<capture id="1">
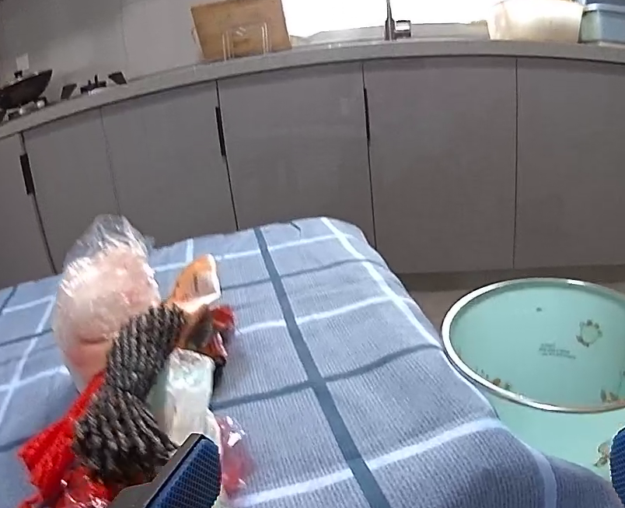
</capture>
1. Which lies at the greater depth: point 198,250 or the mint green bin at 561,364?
point 198,250
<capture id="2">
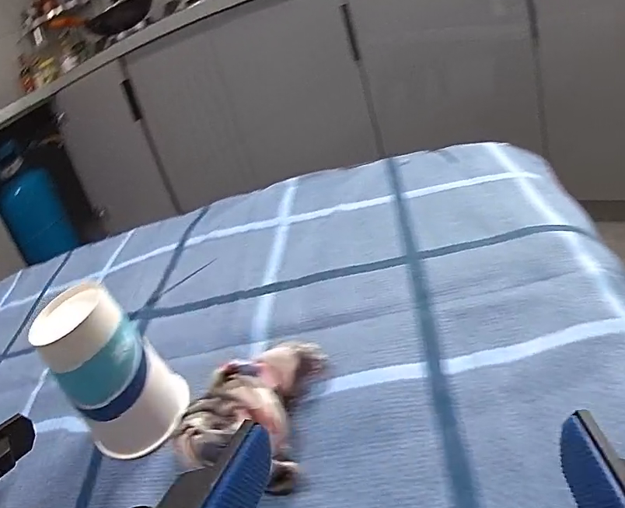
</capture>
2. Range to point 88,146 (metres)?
1.699
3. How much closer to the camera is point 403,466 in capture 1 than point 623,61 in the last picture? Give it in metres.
0.570
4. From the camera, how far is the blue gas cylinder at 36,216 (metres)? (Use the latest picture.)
1.683
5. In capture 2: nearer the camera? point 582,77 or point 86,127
point 582,77
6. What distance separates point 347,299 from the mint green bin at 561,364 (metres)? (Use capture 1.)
0.255
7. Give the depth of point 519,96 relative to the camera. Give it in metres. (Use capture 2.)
0.994
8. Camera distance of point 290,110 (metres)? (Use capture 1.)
1.323
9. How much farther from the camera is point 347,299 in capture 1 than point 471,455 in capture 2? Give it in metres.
0.303
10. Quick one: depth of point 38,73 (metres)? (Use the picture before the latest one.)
1.675
